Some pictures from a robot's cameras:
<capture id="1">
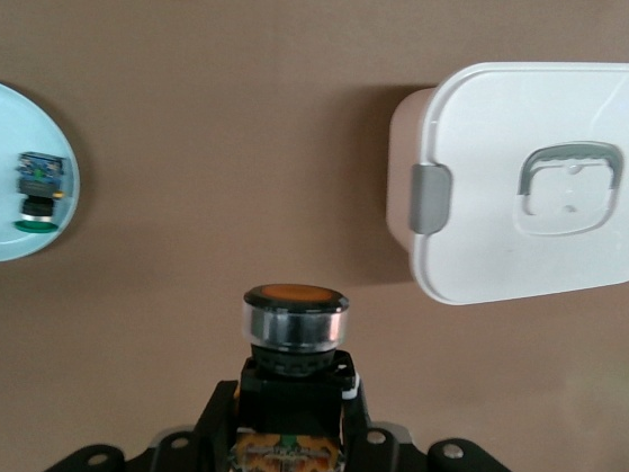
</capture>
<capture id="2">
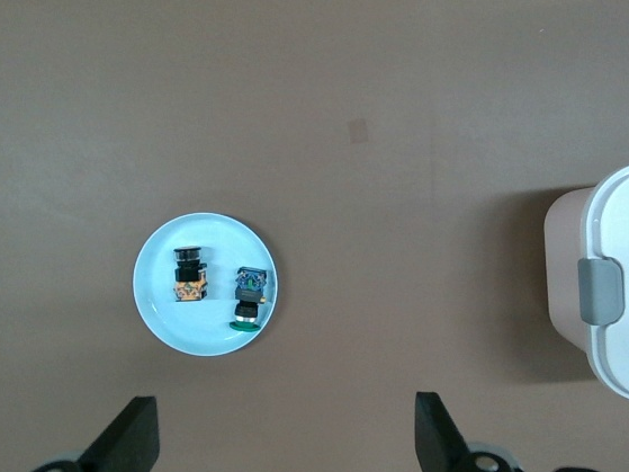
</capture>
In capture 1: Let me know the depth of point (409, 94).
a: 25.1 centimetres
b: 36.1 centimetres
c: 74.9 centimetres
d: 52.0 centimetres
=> d
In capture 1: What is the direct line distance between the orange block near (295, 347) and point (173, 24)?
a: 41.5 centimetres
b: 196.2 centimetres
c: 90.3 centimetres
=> a
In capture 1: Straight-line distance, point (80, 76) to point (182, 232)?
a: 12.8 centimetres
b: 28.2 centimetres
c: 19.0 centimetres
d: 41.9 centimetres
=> c
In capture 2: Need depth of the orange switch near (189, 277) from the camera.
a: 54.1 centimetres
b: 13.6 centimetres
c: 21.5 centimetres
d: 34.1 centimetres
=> a
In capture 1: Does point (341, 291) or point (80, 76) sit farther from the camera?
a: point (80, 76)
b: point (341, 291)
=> b
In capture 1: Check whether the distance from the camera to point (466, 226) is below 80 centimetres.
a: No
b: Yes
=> b
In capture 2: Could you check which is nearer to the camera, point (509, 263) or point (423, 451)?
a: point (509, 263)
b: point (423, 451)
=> b
